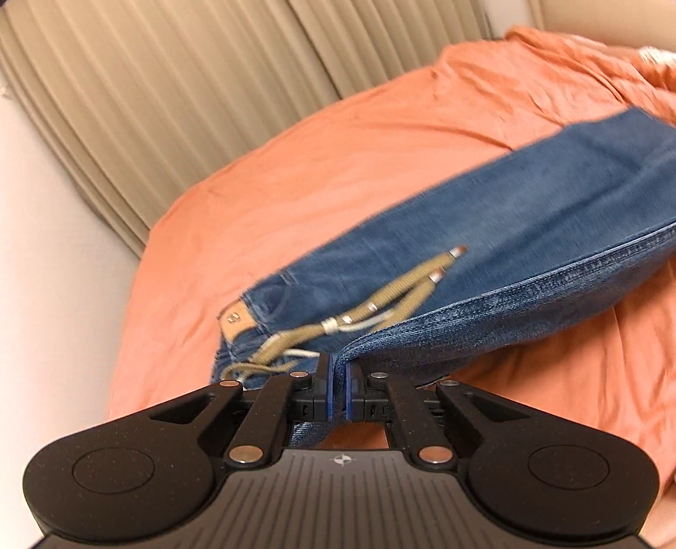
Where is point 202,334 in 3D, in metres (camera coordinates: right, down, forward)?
(-0.195, 0.085, 0.435)

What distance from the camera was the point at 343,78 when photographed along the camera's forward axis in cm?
141.7

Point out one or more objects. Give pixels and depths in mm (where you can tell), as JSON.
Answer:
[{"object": "drawstring", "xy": [341, 323]}, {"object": "orange bed sheet", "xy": [297, 167], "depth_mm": 747}]

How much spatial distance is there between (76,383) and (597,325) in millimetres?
1235

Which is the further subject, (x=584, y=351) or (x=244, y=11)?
(x=244, y=11)

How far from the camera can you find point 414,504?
0.04 meters

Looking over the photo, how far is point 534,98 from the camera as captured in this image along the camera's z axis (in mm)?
545

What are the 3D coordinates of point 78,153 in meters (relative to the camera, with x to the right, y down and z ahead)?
(-1.278, -0.605, 1.132)

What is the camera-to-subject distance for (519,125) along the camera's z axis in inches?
20.28

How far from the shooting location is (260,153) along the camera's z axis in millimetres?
966

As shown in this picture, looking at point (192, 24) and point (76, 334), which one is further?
point (192, 24)

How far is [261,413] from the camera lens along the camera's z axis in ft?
0.25

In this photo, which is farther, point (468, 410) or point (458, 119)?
point (458, 119)

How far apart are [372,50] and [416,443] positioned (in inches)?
69.52

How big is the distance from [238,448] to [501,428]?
0.198 ft

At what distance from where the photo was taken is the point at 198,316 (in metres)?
0.47

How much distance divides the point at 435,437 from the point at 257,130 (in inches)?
62.64

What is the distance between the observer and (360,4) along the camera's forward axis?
3.945 feet
